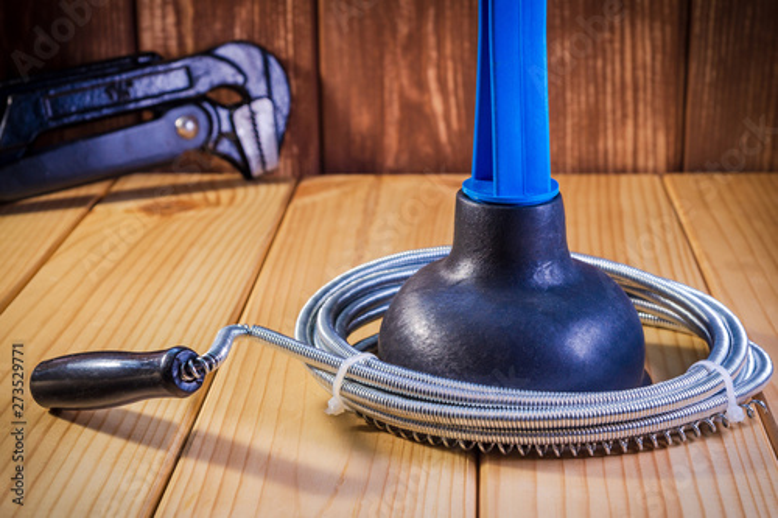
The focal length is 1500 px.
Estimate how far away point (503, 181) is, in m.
0.64
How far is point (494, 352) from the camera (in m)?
0.63
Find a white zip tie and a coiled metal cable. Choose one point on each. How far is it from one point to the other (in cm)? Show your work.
White zip tie: at (339, 380), depth ≈ 64.5 cm
Coiled metal cable: at (512, 406), depth ≈ 61.0 cm
Difference in the image plane ≈ 7.2 cm
Depth difference = 64.5 - 61.0 = 3.5 cm
Straight-line distance = √(difference in the image plane² + depth difference²) = √(7.2² + 3.5²) = 8.0 cm
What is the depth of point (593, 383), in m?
0.63
